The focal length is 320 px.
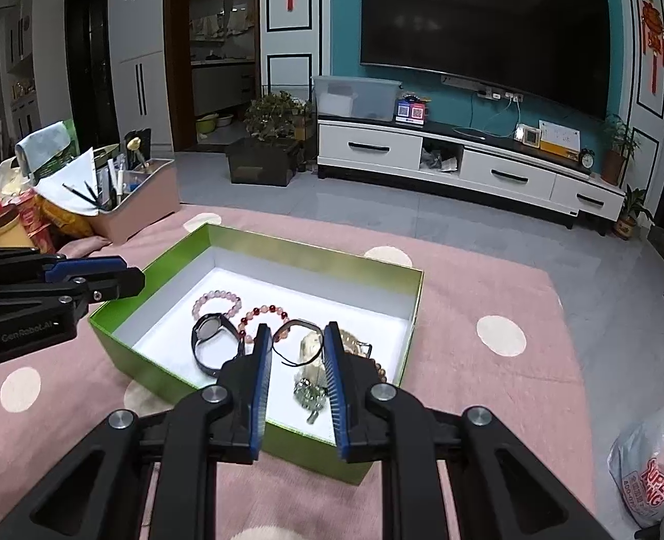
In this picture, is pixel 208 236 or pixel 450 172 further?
pixel 450 172

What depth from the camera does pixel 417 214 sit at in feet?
5.219

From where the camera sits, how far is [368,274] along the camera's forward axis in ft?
1.139

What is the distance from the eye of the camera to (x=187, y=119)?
7.970 ft

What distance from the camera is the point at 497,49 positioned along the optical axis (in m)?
1.354

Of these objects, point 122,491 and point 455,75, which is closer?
point 122,491

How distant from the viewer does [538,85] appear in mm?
1382

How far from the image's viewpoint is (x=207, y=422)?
69 mm

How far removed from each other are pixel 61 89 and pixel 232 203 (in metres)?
3.062

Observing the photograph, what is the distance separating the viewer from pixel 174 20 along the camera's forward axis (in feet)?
5.817

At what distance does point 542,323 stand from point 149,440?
45.1cm

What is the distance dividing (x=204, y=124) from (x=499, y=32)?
110.42 inches

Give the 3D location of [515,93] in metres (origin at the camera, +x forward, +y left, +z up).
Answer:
(1.490, -1.162, 1.044)

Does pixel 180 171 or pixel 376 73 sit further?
pixel 180 171

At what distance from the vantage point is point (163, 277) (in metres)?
0.331

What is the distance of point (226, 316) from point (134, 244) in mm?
261

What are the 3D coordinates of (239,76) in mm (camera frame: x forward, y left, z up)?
(3140, 1044, 2277)
